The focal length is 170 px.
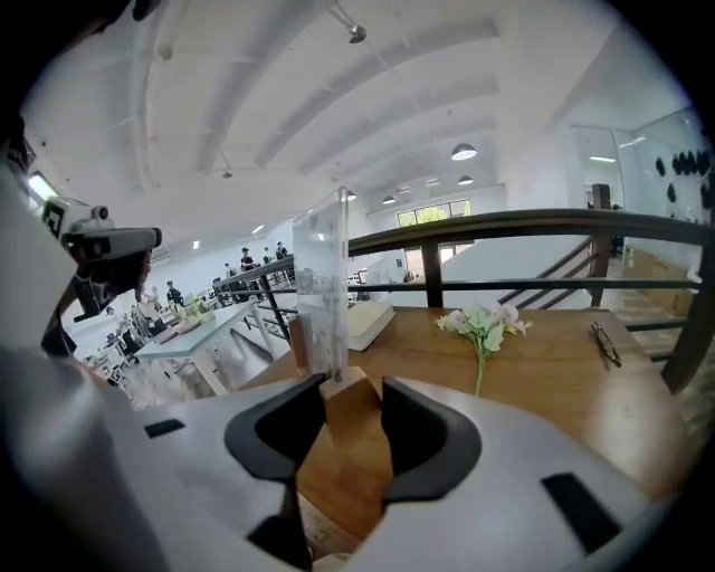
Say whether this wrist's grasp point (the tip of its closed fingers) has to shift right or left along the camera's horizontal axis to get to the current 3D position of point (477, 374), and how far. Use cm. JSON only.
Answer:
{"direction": "right", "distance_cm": 23.8}

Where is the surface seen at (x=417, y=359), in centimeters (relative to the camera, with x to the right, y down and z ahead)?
(13.7, 15.6, 36.2)

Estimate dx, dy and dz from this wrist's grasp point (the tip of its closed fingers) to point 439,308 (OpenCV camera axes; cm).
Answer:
(28.8, 0.8, 43.9)

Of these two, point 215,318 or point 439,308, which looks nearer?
point 439,308

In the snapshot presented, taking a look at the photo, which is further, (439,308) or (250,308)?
(250,308)

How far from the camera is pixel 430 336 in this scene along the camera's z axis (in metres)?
0.421

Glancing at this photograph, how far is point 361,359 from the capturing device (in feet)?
1.366

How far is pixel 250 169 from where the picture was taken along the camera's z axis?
3355 millimetres

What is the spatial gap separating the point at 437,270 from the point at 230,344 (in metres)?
3.138

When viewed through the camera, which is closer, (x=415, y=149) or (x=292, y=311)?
(x=292, y=311)

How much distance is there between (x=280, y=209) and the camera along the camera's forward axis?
13.834ft

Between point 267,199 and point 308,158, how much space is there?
1.588 metres

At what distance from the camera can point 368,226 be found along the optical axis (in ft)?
19.410

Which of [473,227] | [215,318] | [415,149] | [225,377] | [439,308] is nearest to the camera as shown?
[473,227]

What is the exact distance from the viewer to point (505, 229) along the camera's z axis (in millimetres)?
393

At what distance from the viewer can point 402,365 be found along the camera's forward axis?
1.172 ft

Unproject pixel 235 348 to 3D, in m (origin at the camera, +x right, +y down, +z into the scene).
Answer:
(-1.904, 0.882, 2.219)

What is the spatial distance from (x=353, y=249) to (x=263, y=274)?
1.001m

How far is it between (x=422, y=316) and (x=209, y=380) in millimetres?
1230

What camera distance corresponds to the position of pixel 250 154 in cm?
292.0

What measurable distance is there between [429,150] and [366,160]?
6.226 ft

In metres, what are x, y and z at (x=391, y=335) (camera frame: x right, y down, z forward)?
(0.098, 0.130, 0.479)

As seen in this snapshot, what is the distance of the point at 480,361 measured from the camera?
278mm

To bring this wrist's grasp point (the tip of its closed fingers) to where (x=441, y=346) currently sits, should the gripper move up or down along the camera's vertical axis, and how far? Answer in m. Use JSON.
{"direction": "down", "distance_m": 0.081}

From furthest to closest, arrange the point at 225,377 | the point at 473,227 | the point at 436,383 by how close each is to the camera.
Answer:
1. the point at 225,377
2. the point at 473,227
3. the point at 436,383

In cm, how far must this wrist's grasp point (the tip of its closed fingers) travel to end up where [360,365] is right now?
31.5

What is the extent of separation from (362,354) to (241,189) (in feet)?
16.299
